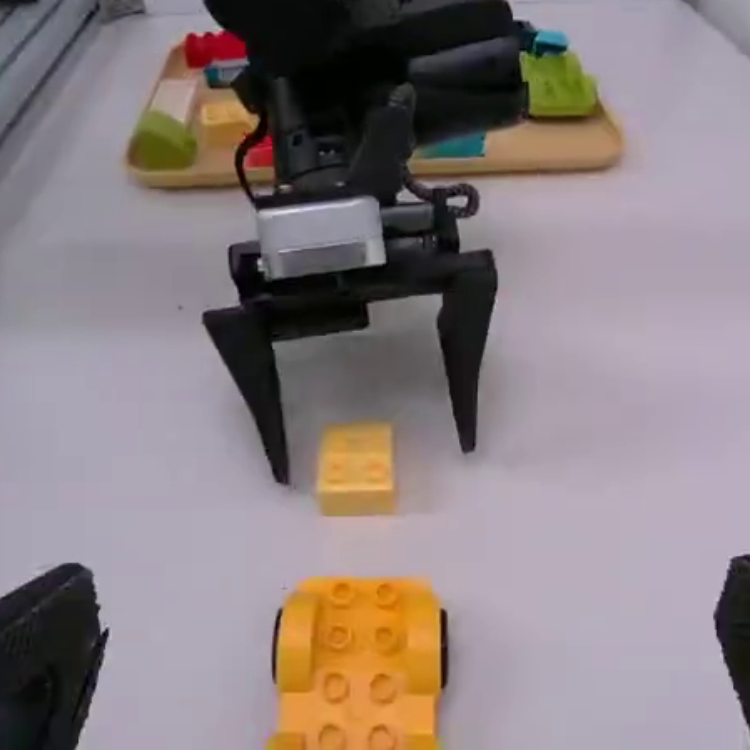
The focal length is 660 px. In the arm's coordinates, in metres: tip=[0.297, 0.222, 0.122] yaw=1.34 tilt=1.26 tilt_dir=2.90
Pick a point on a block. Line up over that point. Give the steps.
Block: pixel (356, 465)
Spot straight below the gripper: below the picture
Offset right in the picture: about -0.023 m
Offset up in the picture: about 0.127 m
Picture right, in the arm's axes = (cos(yaw), sin(yaw)) = (cos(1.34), sin(1.34)) = (0.229, 0.973)
Picture up, in the arm's axes = (-sin(yaw), cos(yaw)) = (-0.973, 0.229)
Move = offset right * picture right + offset up * picture up = -0.023 * (0.229, 0.973) + 0.127 * (-0.973, 0.229) = (-0.129, 0.007) m
Goal = tip + move = (0.297, 0.222) + (-0.129, 0.007) = (0.168, 0.229) m
Length of the move = sqrt((-0.129)^2 + 0.007^2) = 0.129 m
Already lined up (within 0.02 m)? 0.129 >= 0.02, so no
